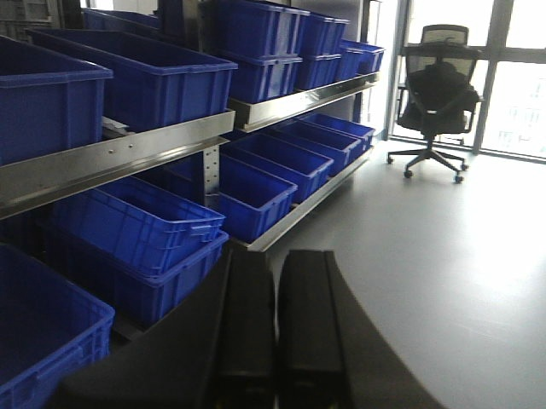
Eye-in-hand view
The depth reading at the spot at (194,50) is 1.35 metres.
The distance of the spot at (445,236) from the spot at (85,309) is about 1.85 metres.
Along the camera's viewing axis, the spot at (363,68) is 2.62 metres out.
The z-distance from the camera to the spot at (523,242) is 2.21 metres.
